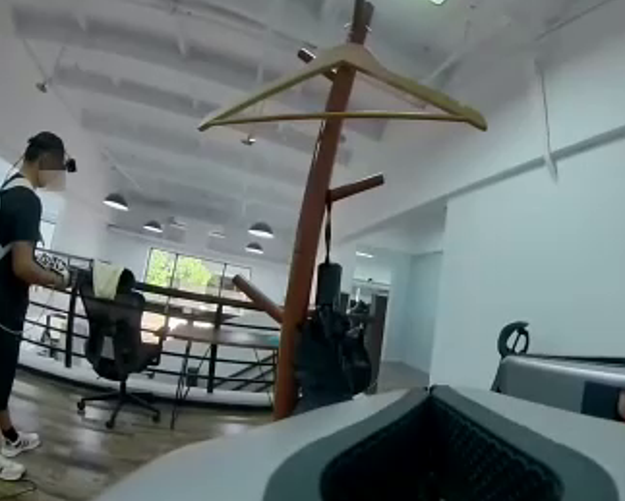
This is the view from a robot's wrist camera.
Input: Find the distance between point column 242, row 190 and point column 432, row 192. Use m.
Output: 3.77 meters
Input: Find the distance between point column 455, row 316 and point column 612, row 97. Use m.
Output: 1.73 meters
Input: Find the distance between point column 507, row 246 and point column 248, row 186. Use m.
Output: 4.53 meters
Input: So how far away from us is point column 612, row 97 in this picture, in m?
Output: 0.88 meters
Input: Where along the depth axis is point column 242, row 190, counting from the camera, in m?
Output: 5.36 meters
